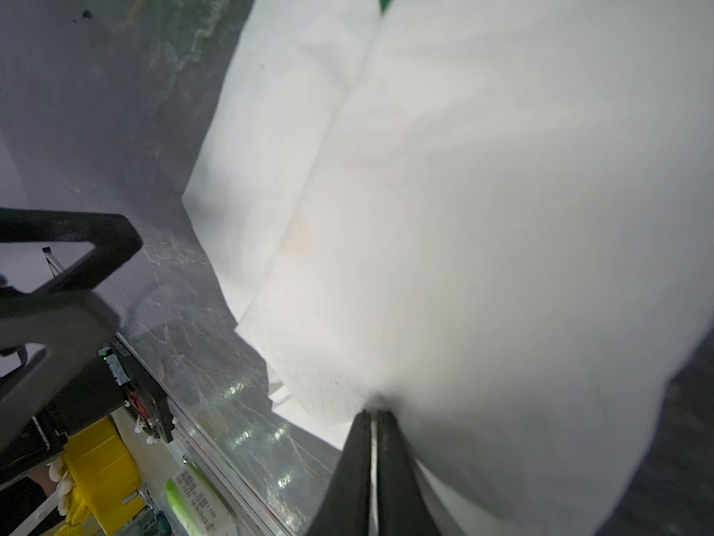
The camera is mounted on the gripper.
[request] Which one is closer to the lens, the surface at (x=155, y=510) or the surface at (x=379, y=394), in this image?
[reply] the surface at (x=379, y=394)
[request] How much distance separates the camera from the surface at (x=168, y=345)?
[reply] 23.5 centimeters
[request] Check: the surface at (x=194, y=364) nearer than 10 centimeters to camera?
[reply] no
[request] what is distance between the surface at (x=244, y=88) and the surface at (x=194, y=364)
[reply] 18.2 centimeters
[request] Distance of the surface at (x=174, y=285) from the lens?
[reply] 18.5 centimeters
[request] How far is the surface at (x=168, y=345) away from the surface at (x=46, y=374)?
[reply] 14.9 centimeters
[request] Estimate how far from the lens the surface at (x=244, y=88) is.
[reply] 8.6 centimeters
[request] Report the depth value at the surface at (x=46, y=374).
[reply] 9.6 centimeters
